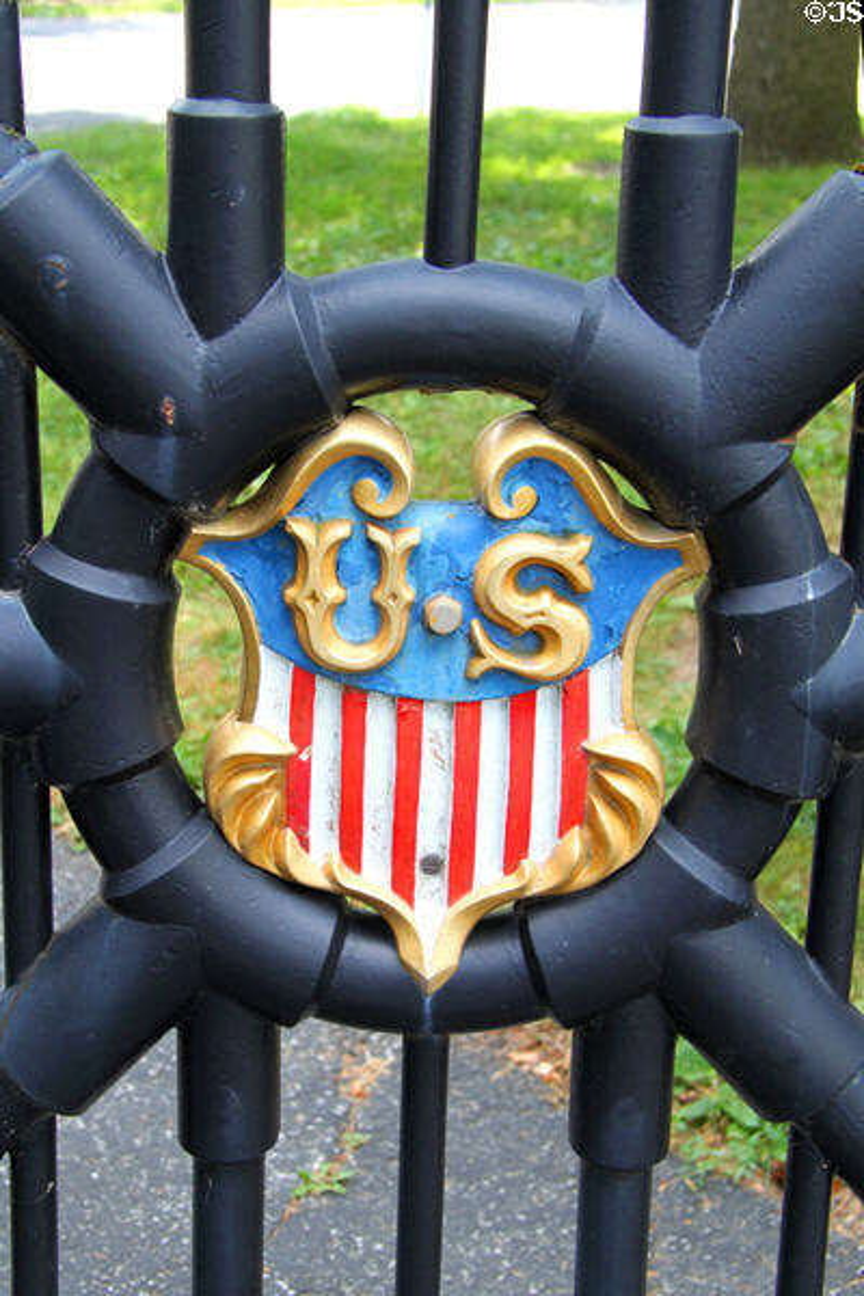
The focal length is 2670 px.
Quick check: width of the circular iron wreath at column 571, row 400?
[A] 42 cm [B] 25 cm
A
